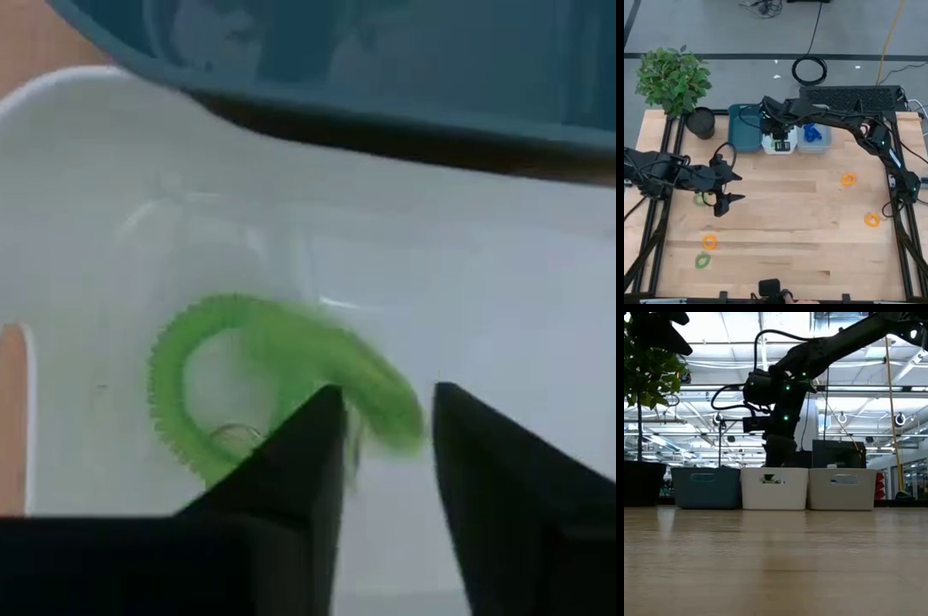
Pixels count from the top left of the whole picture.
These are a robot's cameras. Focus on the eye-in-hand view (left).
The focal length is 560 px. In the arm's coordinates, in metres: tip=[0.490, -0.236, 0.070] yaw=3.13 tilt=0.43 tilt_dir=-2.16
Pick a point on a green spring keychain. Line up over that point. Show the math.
Green spring keychain: at (286, 387)
Where the gripper would land: (322, 374)
Gap right in the picture ≈ -0.011 m
Gap up in the picture ≈ -0.004 m
Picture right, in the arm's axes = (cos(yaw), sin(yaw)) = (cos(3.13), sin(3.13)) = (-1.000, 0.012)
Picture up, in the arm's axes = (-sin(yaw), cos(yaw)) = (-0.012, -1.000)
Move = gap right × picture right + gap up × picture up = -0.011 × (-1.000, 0.012) + (-0.004) × (-0.012, -1.000) = (0.011, 0.004) m
Goal = tip + move = (0.490, -0.236) + (0.011, 0.004) = (0.501, -0.232) m
Distance to move = √(0.011² + 0.004²) = 0.012 m
Lined up to begin with (within 0.02 m)? 0.012 < 0.02, so yes
